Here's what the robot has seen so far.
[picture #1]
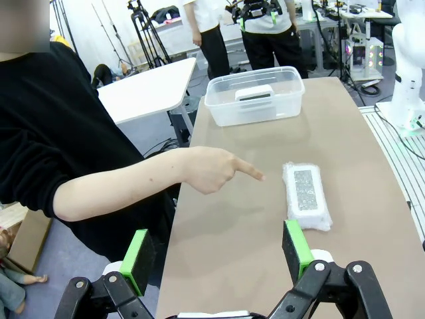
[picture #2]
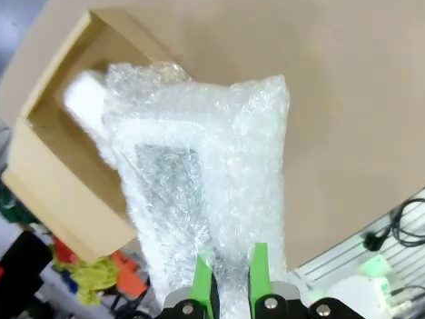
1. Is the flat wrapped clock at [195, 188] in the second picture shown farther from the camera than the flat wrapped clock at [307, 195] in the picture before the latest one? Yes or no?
No
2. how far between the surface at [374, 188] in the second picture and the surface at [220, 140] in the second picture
0.41m
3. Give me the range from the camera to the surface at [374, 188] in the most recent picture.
0.46m
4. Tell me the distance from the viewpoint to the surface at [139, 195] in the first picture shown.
0.40m
